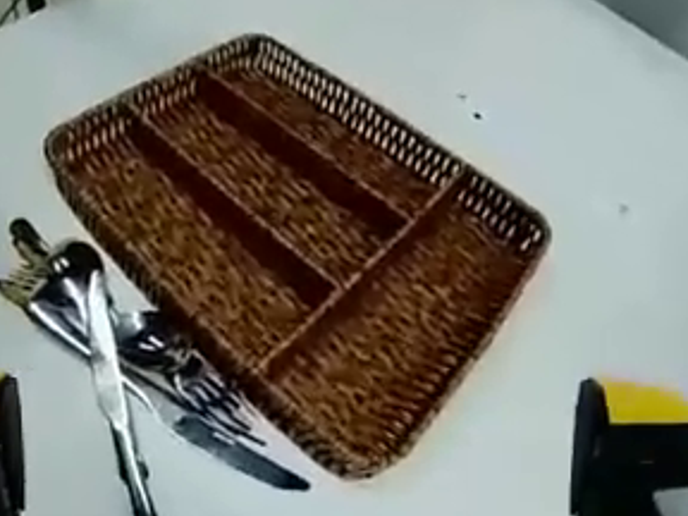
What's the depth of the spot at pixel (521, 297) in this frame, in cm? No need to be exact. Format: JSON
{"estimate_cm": 42}
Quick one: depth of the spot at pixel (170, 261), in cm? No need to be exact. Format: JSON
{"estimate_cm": 37}
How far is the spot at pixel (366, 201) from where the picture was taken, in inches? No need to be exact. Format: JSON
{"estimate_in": 16}
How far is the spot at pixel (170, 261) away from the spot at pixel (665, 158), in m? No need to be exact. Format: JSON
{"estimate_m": 0.63}
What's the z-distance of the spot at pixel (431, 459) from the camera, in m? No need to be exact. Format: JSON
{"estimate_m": 0.33}
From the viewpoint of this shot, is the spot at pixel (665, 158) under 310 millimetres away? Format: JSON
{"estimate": false}
